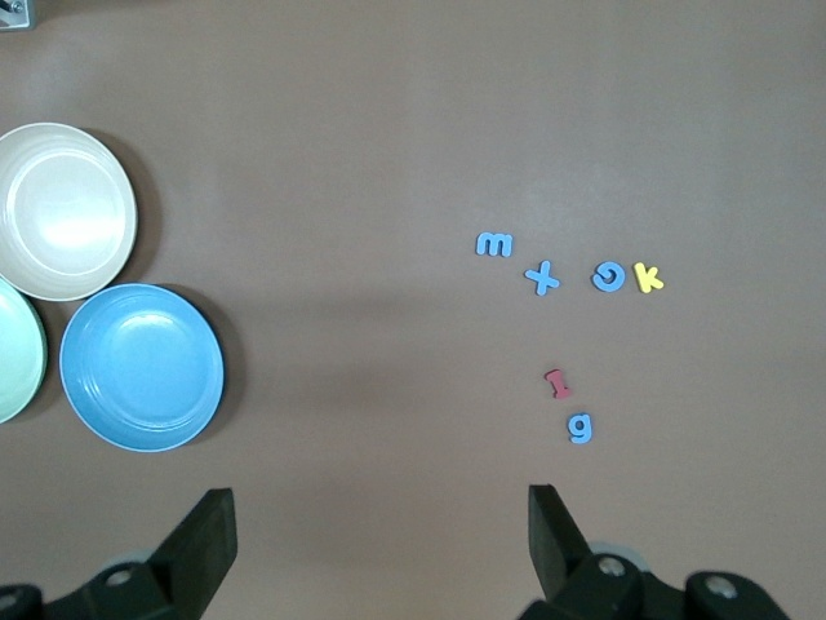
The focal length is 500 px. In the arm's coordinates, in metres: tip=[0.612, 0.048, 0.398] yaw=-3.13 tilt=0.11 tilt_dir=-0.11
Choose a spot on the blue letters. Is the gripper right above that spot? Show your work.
Blue letters: pixel (543, 278)
Spot straight below the gripper: (441, 328)
Gap right in the picture ≈ 0.112 m
Gap up in the picture ≈ 0.055 m
Picture right, in the arm's axes = (cos(yaw), sin(yaw)) = (cos(-3.13), sin(-3.13)) = (-1.000, -0.012)
Picture up, in the arm's axes = (-sin(yaw), cos(yaw)) = (0.012, -1.000)
Move = gap right · picture right + gap up · picture up = 0.112 · (-1.000, -0.012) + 0.055 · (0.012, -1.000) = (-0.111, -0.056) m
Goal = tip + move = (0.612, 0.048) + (-0.111, -0.056) = (0.501, -0.008) m
Distance to move = √((-0.111)² + (-0.056)²) = 0.124 m
Lined up (within 0.02 m)? 0.124 ≥ 0.02, so no
